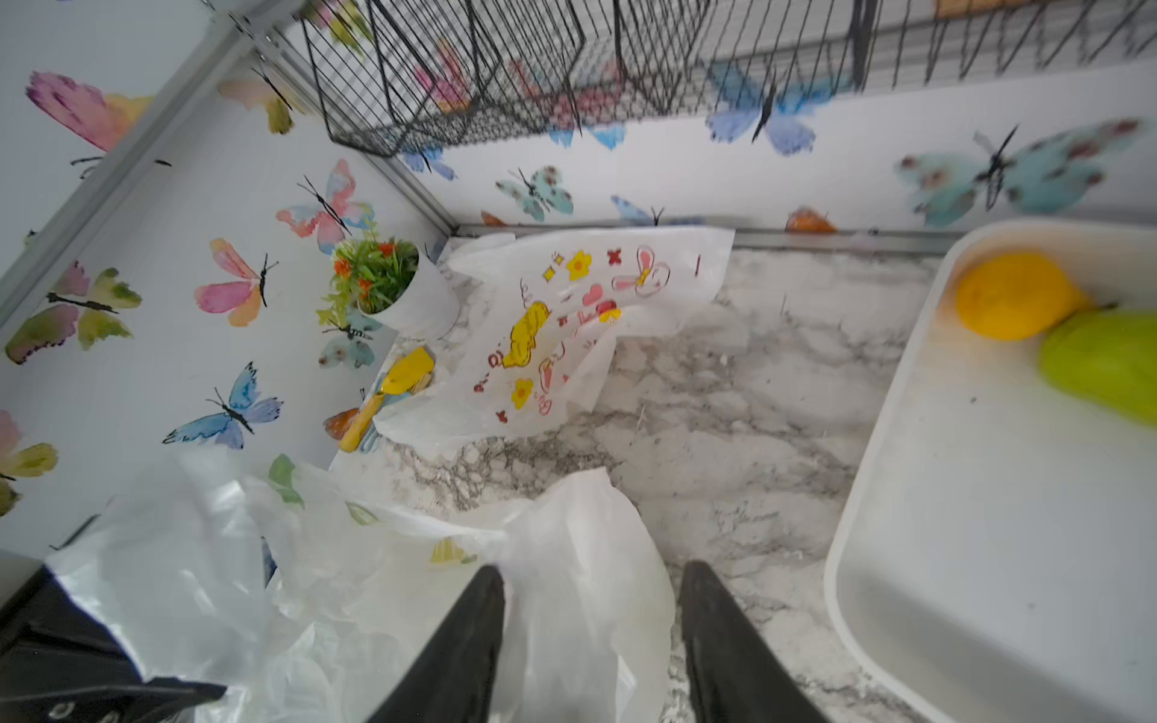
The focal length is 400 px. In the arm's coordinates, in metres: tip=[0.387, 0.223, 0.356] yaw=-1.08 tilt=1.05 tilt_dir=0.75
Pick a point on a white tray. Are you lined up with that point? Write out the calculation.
White tray: at (990, 576)
Where the gripper would land, going straight down: (738, 610)
Error right in the picture: about 0.184 m
Error up in the picture: about 0.020 m
Picture right, in the arm's axes = (cos(yaw), sin(yaw)) = (cos(-1.08), sin(-1.08)) = (0.471, -0.882)
Picture up, in the arm's axes = (-sin(yaw), cos(yaw)) = (0.882, 0.471)
Move = error right * picture right + error up * picture up = 0.184 * (0.471, -0.882) + 0.020 * (0.882, 0.471) = (0.104, -0.153) m
Goal = tip + move = (0.387, 0.223) + (0.104, -0.153) = (0.491, 0.070) m
Length of the move = sqrt(0.104^2 + (-0.153)^2) = 0.185 m
Lined up (within 0.02 m)? 0.185 >= 0.02, so no
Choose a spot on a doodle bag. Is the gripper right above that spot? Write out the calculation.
Doodle bag: at (588, 287)
Where the gripper would land, going straight down: (738, 610)
Error right in the picture: about -0.116 m
Error up in the picture: about 0.335 m
Picture right, in the arm's axes = (cos(yaw), sin(yaw)) = (cos(-1.08), sin(-1.08)) = (0.471, -0.882)
Picture up, in the arm's axes = (-sin(yaw), cos(yaw)) = (0.882, 0.471)
Move = error right * picture right + error up * picture up = -0.116 * (0.471, -0.882) + 0.335 * (0.882, 0.471) = (0.241, 0.260) m
Goal = tip + move = (0.387, 0.223) + (0.241, 0.260) = (0.628, 0.483) m
Length of the move = sqrt(0.241^2 + 0.260^2) = 0.355 m
Lined up (within 0.02 m)? 0.355 >= 0.02, so no
